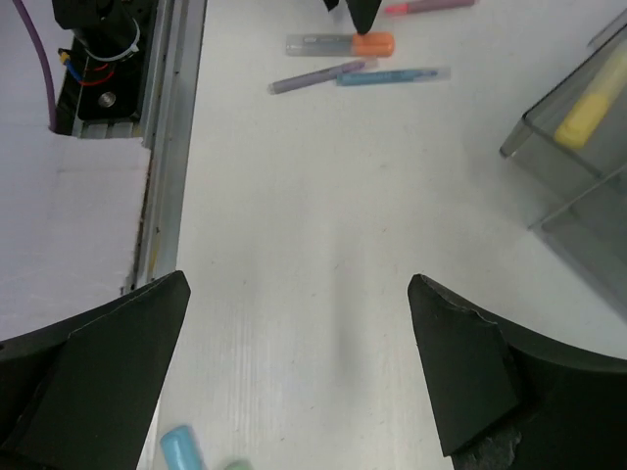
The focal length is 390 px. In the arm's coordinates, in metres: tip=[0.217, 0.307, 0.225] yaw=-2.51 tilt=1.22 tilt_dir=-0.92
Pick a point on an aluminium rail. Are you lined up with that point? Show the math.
Aluminium rail: at (167, 147)
Spot straight below the gripper: (316, 334)
Error right in the image ~ -0.165 m
Error up in the image ~ 0.198 m
Image right, in the arm's axes = (cos(yaw), sin(yaw)) = (cos(-2.51), sin(-2.51)) = (-0.807, -0.590)
Image up, in the arm's axes = (-sin(yaw), cos(yaw)) = (0.590, -0.807)
Move = error right * image right + error up * image up = -0.165 * (-0.807, -0.590) + 0.198 * (0.590, -0.807) = (0.250, -0.062) m
Goal = tip + move = (0.217, 0.307) + (0.250, -0.062) = (0.467, 0.245) m
Length of the move = sqrt(0.250**2 + (-0.062)**2) = 0.258 m
Lined up (within 0.02 m)? 0.258 >= 0.02, so no
